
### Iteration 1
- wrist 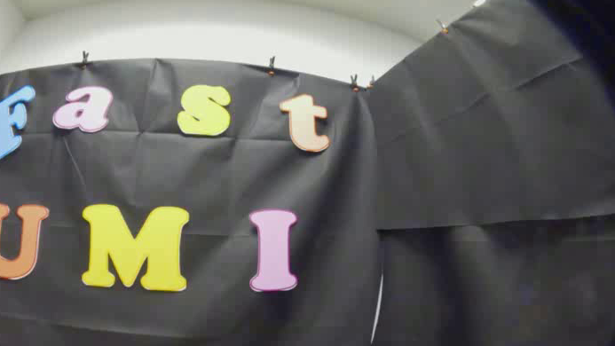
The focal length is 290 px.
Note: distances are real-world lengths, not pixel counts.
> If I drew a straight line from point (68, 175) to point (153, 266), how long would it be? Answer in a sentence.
The distance of point (68, 175) from point (153, 266) is about 47.4 centimetres.
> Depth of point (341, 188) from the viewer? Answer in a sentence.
From the lens, point (341, 188) is about 111.4 centimetres away.
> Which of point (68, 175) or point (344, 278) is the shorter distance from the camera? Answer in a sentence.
Weighing point (68, 175) against point (344, 278) for camera distance, the nearer is point (68, 175).
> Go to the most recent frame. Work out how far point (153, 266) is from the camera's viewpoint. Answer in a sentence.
In camera coordinates, point (153, 266) has a depth of 74.1 centimetres.

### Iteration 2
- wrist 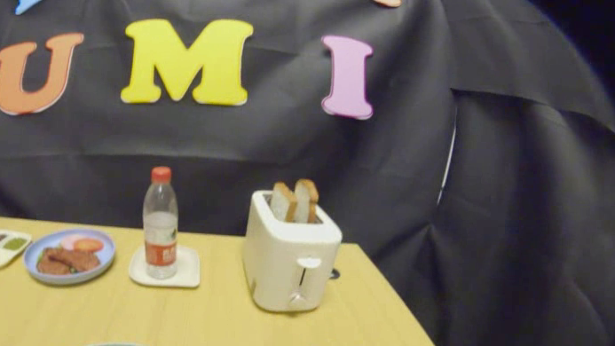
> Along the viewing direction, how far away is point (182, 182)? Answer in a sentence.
Looking through the camera, point (182, 182) is about 73.6 centimetres away.
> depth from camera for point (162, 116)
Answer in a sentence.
Point (162, 116) lies at roughly 69.5 centimetres from the camera.

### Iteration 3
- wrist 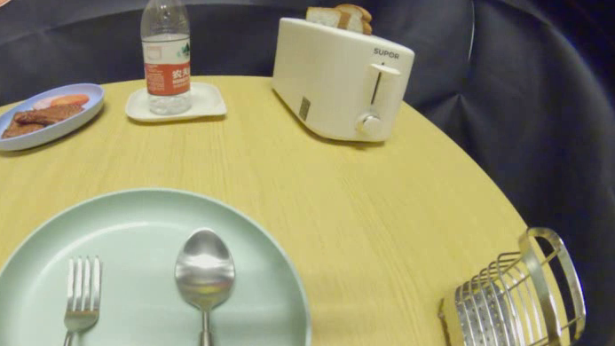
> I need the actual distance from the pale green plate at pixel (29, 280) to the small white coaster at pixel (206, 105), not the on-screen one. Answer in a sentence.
The 3D distance between the pale green plate at pixel (29, 280) and the small white coaster at pixel (206, 105) comes to 35.1 centimetres.
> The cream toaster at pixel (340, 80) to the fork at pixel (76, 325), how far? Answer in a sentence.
The cream toaster at pixel (340, 80) and the fork at pixel (76, 325) are 35.6 centimetres apart.

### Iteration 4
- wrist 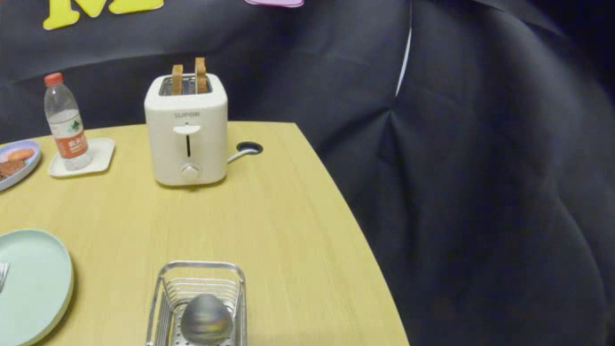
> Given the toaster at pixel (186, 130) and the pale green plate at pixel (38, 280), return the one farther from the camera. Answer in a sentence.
For the toaster at pixel (186, 130) versus the pale green plate at pixel (38, 280), the deeper object is the toaster.
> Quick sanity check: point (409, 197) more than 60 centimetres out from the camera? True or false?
true
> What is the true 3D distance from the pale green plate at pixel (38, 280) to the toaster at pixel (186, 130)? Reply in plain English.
Straight-line distance, the pale green plate at pixel (38, 280) to the toaster at pixel (186, 130): 31.6 centimetres.
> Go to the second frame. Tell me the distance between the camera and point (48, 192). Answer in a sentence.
In camera coordinates, point (48, 192) has a depth of 58.8 centimetres.
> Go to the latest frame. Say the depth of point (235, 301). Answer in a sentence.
Point (235, 301) is at a depth of 23.9 centimetres.

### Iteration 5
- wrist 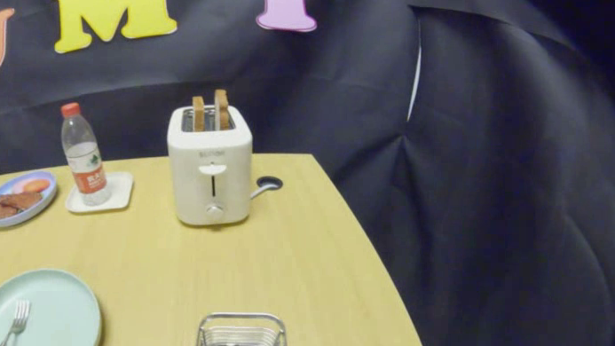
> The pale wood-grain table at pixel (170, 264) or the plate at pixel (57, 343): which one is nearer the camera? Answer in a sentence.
Of the pale wood-grain table at pixel (170, 264) and the plate at pixel (57, 343), the one in front from the camera's view is the plate.
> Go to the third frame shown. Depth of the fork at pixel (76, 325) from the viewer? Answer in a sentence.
The camera is separated from the fork at pixel (76, 325) by 9.9 centimetres.
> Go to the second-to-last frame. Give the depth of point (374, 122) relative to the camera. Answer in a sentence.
The distance between the lens and point (374, 122) is 97.1 centimetres.

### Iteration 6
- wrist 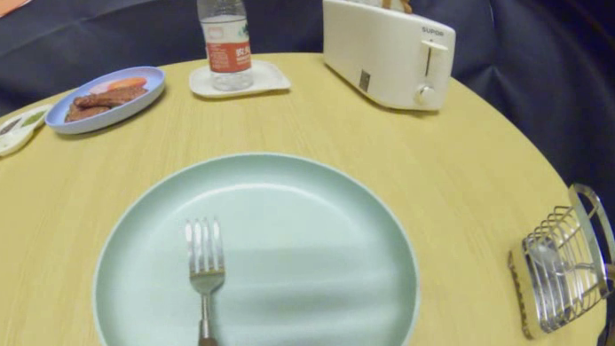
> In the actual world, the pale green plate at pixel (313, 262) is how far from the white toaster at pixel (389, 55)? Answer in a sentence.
The pale green plate at pixel (313, 262) and the white toaster at pixel (389, 55) sit about 30.5 centimetres from each other.
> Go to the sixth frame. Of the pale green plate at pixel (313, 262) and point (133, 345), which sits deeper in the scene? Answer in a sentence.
Measured from the camera, the farther of the pale green plate at pixel (313, 262) and point (133, 345) is the pale green plate at pixel (313, 262).
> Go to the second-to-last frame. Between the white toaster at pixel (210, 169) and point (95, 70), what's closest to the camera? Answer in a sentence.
In the comparison between the white toaster at pixel (210, 169) and point (95, 70), the closer to the camera is the white toaster at pixel (210, 169).
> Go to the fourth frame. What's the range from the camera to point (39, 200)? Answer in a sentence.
Relative to the camera, point (39, 200) sits at a depth of 33.7 centimetres.
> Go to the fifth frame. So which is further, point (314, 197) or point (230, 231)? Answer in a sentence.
Given point (314, 197) and point (230, 231), the farther one from the lens is point (314, 197).
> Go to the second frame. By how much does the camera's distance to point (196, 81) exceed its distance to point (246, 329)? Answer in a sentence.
Relative to the camera, point (196, 81) is deeper than point (246, 329) by 34.8 centimetres.
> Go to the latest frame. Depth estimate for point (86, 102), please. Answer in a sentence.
Point (86, 102) is at a depth of 32.8 centimetres.
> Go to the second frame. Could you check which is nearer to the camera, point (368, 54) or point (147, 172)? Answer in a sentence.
Weighing point (368, 54) against point (147, 172) for camera distance, the nearer is point (147, 172).
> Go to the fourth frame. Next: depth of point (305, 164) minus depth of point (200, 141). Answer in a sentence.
Measured from the camera, point (305, 164) sits behind point (200, 141) by 19.2 centimetres.
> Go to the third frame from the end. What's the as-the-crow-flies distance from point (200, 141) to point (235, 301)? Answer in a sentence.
Point (235, 301) lies at a distance from point (200, 141) of about 27.2 centimetres.
